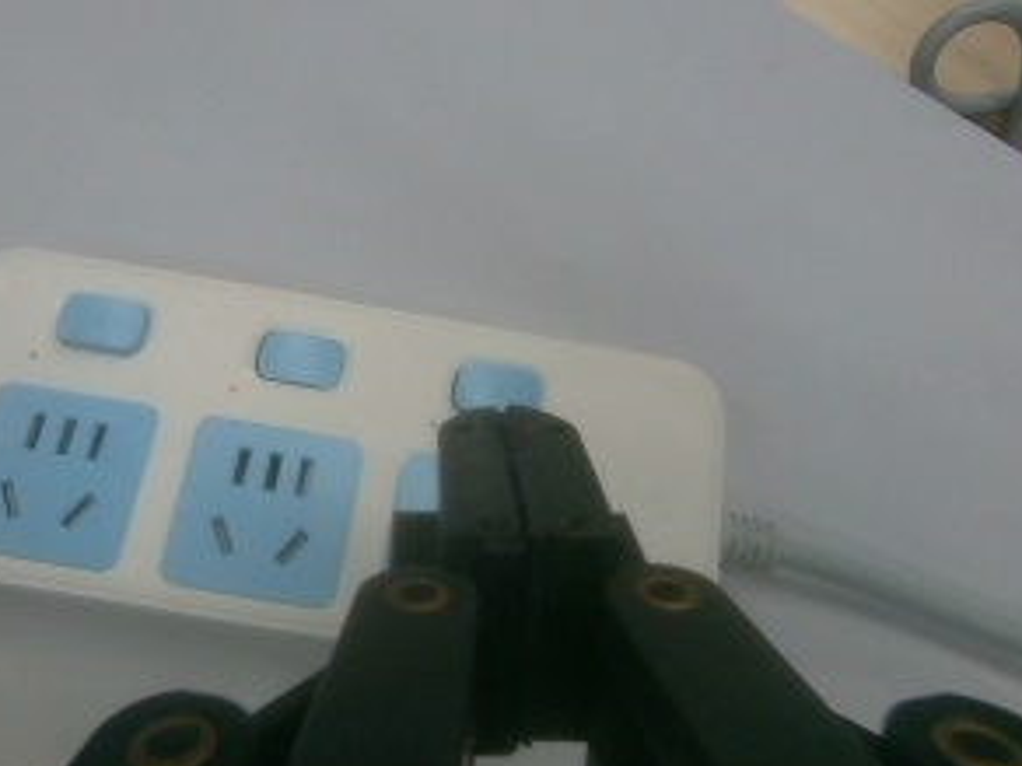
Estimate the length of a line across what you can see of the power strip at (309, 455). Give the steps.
True span ~ 6.9 cm
Endpoints: (281, 626), (336, 302)
Span in pixels = sqrt((336 - 281)**2 + (626 - 302)**2) = 329 px
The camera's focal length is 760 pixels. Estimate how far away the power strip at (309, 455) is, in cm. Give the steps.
Depth = focal length * true span / span in pixels = 760 * 6.9 / 329 = 15.9 cm
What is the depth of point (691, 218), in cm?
21.8
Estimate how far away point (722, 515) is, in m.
0.170
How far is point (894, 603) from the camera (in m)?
0.176
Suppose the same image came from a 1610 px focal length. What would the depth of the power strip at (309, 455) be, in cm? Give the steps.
Depth = focal length * true span / span in pixels = 1610 * 6.9 / 329 = 33.8 cm
